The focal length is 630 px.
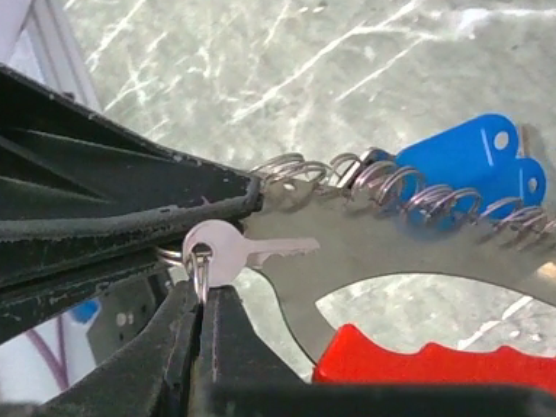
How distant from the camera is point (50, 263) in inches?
5.19

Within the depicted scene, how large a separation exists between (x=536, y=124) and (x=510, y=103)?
0.048 ft

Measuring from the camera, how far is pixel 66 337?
1.843ft

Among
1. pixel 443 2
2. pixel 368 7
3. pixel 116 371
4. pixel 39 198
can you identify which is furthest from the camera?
pixel 368 7

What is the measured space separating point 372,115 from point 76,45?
1.185 ft

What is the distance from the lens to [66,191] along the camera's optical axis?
0.146 meters

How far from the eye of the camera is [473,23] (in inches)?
11.39

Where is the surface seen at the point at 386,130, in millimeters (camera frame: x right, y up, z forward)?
(54, 39, 321)

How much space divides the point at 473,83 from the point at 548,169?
0.052m

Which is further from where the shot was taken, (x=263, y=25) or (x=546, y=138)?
(x=263, y=25)

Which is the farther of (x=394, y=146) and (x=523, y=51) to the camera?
(x=394, y=146)

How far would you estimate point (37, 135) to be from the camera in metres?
0.162

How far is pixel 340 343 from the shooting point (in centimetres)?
15.0

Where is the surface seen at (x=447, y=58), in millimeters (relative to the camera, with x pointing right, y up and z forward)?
(78, 69, 297)

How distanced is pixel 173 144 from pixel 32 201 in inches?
12.57

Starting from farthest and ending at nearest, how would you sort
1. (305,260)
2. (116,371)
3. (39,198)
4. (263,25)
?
(263,25) > (305,260) > (39,198) > (116,371)

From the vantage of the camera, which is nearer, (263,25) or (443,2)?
(443,2)

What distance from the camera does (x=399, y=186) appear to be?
179 mm

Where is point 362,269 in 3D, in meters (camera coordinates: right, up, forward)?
(0.023, -0.017, 0.176)

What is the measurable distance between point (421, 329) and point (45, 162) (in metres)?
0.209

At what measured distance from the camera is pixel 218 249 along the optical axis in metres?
0.155

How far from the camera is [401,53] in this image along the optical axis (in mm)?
316

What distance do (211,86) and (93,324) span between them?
232mm
